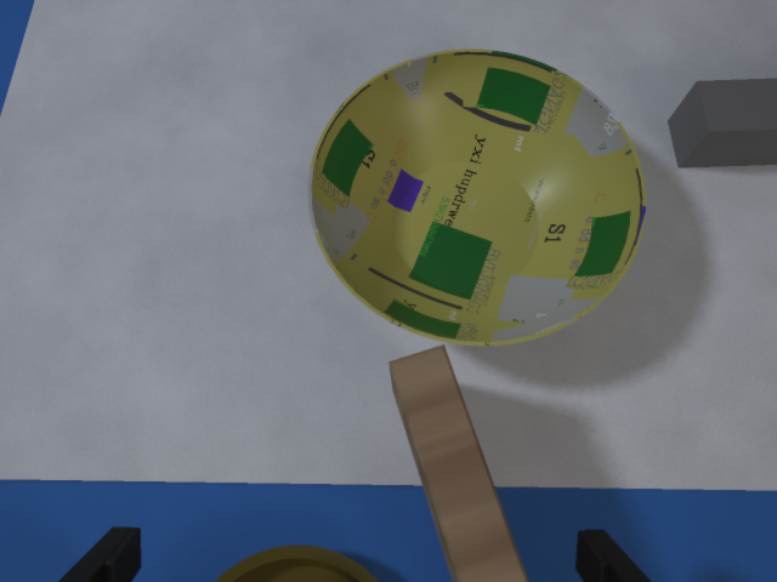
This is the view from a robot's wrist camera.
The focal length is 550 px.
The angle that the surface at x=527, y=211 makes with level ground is 0°.
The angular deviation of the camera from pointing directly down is 19°.
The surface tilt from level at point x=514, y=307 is 42°.
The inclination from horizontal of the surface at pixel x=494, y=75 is 60°.
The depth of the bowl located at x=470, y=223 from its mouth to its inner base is 3.1 cm.
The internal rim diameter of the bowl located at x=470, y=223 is 10.9 cm.
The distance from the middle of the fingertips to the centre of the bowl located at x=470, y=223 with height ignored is 11.4 cm.
